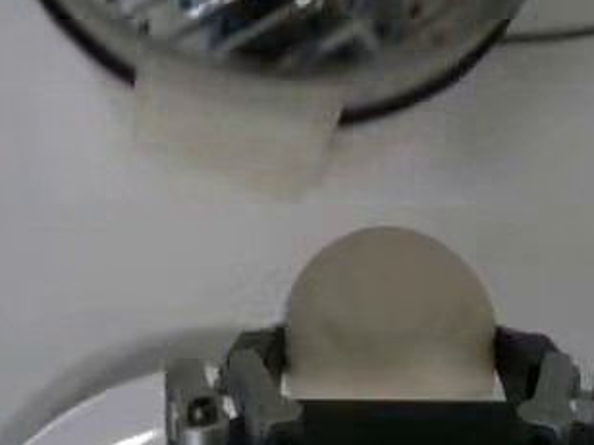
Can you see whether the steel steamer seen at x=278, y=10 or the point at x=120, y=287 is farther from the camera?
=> point at x=120, y=287
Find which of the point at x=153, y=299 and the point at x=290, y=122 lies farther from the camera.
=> point at x=153, y=299
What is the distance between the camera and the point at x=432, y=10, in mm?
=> 333
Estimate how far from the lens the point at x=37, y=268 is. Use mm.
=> 447
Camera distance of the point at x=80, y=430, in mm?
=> 410
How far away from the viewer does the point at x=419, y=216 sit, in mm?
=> 468
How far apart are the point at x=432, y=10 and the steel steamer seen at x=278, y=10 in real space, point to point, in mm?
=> 83
